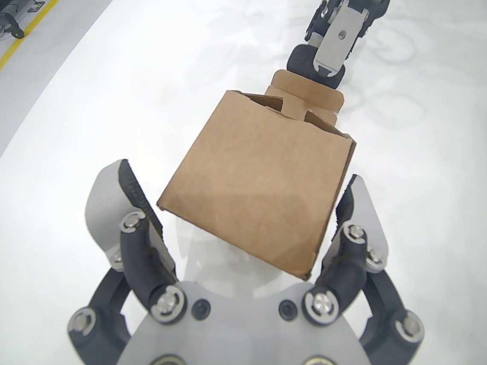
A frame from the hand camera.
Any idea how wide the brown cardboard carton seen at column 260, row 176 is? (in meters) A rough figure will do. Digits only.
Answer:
0.08
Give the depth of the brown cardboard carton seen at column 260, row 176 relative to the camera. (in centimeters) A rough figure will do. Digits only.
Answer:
11
